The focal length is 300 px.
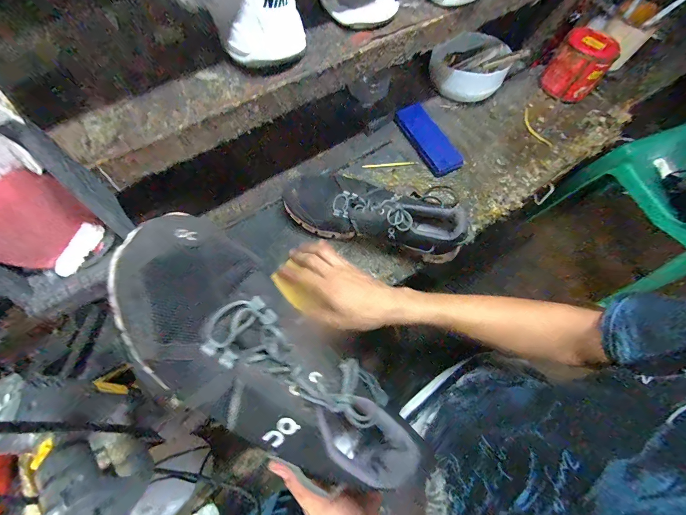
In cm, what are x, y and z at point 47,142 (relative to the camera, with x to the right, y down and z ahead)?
(-23.4, -9.1, 24.2)

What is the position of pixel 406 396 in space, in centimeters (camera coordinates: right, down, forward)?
(10.1, 22.2, 48.6)

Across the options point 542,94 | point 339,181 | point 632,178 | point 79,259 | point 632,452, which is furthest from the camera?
point 632,178

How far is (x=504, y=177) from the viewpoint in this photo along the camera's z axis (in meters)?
0.552

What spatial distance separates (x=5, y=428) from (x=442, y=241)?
0.458 meters

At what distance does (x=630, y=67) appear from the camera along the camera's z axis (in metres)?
0.724

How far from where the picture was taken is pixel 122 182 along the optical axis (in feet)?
1.055

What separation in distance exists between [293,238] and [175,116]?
0.234m

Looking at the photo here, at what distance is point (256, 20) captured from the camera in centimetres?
29.8

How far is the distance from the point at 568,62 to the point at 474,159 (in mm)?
299

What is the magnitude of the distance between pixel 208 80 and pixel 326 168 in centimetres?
24.5

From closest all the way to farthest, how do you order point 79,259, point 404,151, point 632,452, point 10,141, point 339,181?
point 632,452
point 10,141
point 79,259
point 339,181
point 404,151

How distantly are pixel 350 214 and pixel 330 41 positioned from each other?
218 mm

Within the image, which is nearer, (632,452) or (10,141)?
(632,452)

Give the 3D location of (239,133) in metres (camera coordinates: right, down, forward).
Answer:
(-0.123, -0.147, 0.361)

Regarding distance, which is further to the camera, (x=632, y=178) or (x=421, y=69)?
(x=632, y=178)

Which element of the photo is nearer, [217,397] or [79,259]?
[217,397]

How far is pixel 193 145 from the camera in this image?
1.101 feet

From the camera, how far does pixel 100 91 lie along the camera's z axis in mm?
326

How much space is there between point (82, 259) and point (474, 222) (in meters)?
0.532

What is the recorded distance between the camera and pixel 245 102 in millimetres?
336

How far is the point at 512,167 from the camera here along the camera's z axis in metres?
0.559

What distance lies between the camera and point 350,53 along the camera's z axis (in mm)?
369
